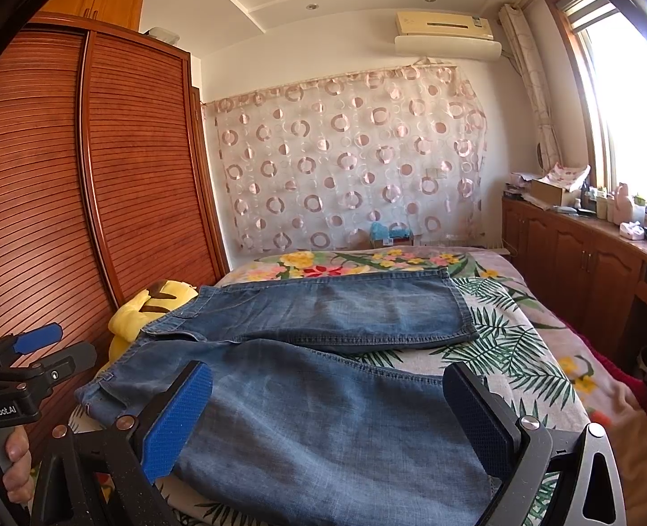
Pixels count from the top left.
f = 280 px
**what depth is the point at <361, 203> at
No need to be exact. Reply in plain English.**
Roughly 214cm.

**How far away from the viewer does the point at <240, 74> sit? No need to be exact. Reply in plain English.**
That's 194cm.

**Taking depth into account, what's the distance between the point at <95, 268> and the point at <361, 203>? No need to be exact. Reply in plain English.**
Close to 183cm.

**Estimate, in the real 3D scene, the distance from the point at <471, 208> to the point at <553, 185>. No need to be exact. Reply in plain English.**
Close to 74cm.

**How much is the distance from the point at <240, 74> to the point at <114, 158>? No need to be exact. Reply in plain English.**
Roughly 163cm in a straight line.

